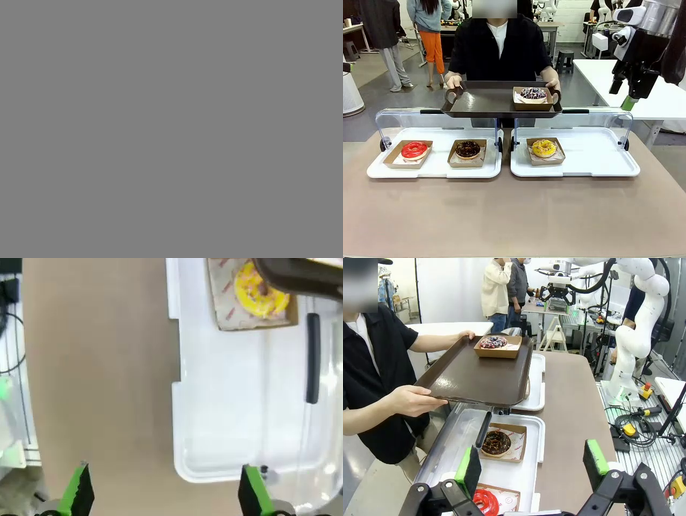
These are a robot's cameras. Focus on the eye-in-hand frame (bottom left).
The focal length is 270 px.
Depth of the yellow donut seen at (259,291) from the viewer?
395 mm

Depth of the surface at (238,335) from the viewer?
432 mm

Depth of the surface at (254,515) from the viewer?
105 mm

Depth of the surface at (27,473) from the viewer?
1214 mm

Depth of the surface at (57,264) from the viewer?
399 mm

